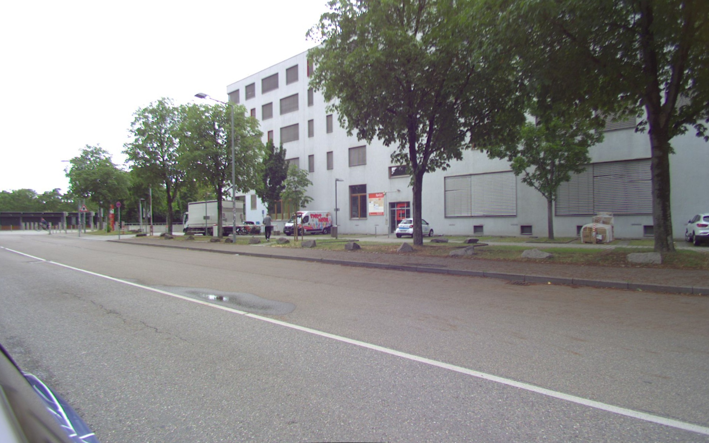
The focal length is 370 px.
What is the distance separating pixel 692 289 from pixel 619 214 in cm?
2023

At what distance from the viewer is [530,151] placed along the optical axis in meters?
23.4

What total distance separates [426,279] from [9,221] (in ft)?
283

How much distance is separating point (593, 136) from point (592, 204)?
5.63m

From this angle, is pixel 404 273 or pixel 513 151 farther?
pixel 513 151

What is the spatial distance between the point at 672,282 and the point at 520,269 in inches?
120

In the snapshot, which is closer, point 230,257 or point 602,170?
point 230,257

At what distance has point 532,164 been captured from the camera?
22113mm

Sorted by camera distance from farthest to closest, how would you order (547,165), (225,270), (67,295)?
(547,165), (225,270), (67,295)

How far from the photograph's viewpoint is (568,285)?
8.09m

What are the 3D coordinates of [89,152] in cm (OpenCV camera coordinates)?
(-3190, -805, 4523)

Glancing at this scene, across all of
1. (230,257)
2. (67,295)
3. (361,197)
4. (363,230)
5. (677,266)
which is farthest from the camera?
(361,197)

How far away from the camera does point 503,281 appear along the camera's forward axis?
28.7 feet

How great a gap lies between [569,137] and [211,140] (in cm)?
2340

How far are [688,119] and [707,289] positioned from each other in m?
6.54

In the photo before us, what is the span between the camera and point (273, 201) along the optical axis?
40490 mm

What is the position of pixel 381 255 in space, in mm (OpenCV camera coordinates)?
(1252, 1319, 14283)

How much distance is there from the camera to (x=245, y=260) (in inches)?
585

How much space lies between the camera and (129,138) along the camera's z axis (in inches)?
1194

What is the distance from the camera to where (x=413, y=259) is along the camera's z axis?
12699 millimetres

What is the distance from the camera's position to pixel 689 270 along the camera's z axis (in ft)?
28.2

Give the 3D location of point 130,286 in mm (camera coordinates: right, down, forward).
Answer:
(-5420, 1595, 9130)

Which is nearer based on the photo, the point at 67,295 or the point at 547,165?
the point at 67,295
